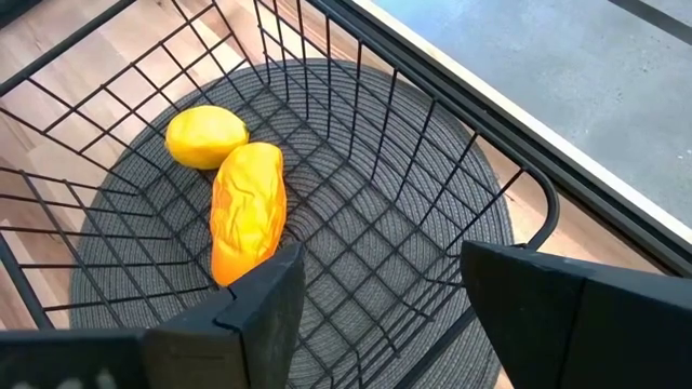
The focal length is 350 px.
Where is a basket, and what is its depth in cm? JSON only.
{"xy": [393, 254], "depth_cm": 28.4}
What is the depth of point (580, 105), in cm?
124.7
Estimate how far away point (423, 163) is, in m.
0.310
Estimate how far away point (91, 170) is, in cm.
33.5
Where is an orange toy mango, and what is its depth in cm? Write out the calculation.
Position in the image: (249, 193)
Edge pixels: (211, 214), (285, 214)
Size in pixels = 285 − 211 = 74 px
Real size ≈ 5.5 cm
Distance from the camera = focal length × real size ÷ size in pixels = 350 × 5.5 ÷ 74 = 26.0 cm
